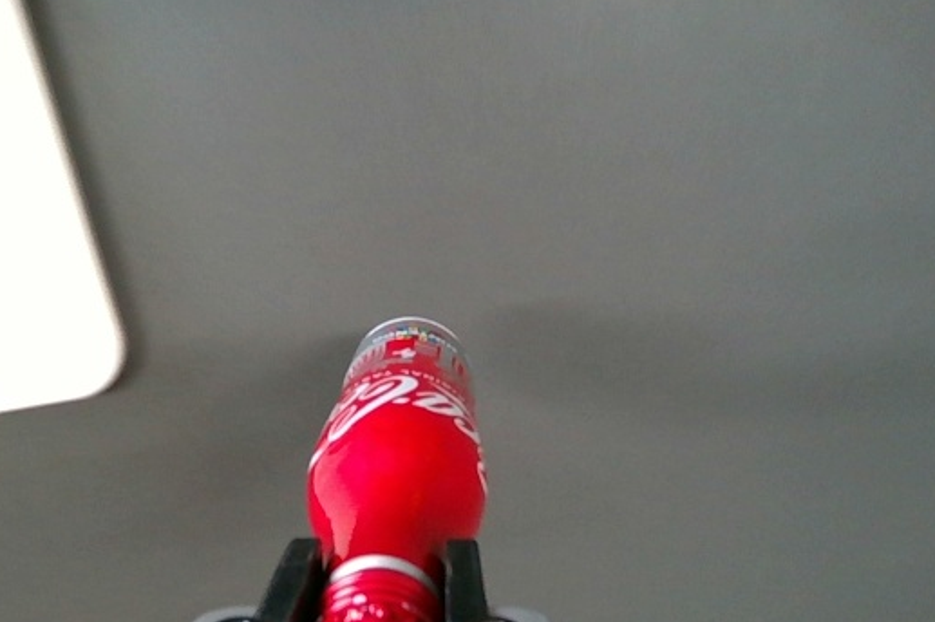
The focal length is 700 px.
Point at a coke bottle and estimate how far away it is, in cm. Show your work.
Location: (395, 469)
Edges: (313, 529), (476, 530)
Apparent span = sqrt((476 - 313)^2 + (530 - 529)^2) = 163 px
Physical span ≈ 3.8 cm
Distance = focal length * physical span / apparent span = 700 * 3.8 / 163 = 16.3 cm
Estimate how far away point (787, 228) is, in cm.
37.3
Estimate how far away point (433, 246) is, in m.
0.38
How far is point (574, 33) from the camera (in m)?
0.35
